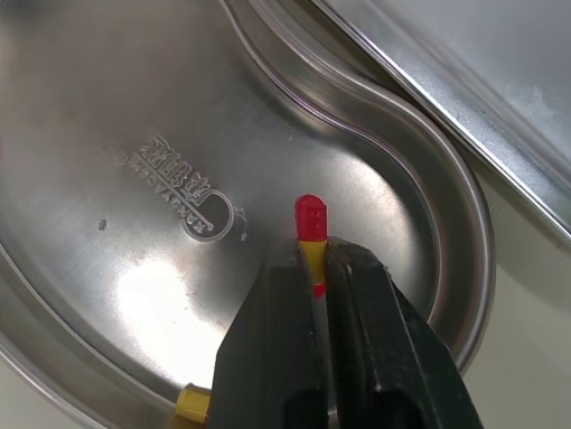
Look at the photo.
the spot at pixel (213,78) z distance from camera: 14.0 cm
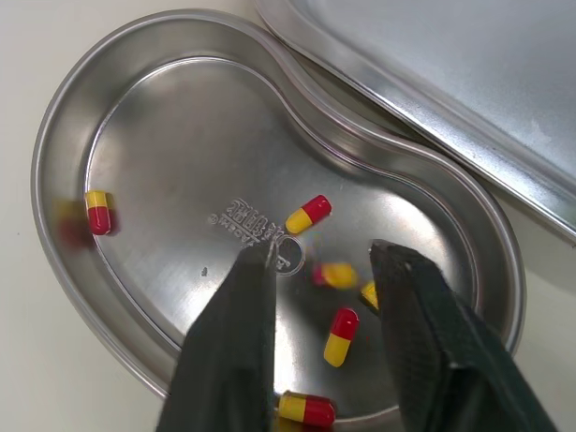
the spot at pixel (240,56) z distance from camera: 15.6 cm
